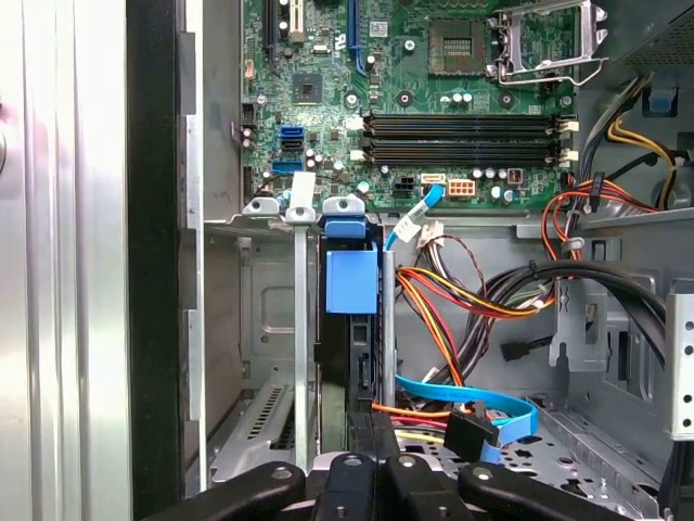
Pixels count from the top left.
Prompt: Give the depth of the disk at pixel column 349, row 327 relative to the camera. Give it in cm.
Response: 18.5 cm

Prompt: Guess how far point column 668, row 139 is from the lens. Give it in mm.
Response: 326 mm

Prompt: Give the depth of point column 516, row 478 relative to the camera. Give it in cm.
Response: 10.4 cm

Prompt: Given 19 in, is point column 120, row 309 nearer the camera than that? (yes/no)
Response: yes

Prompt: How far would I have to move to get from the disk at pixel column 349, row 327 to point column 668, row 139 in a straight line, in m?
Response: 0.309 m

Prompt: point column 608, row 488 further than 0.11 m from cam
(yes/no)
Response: yes

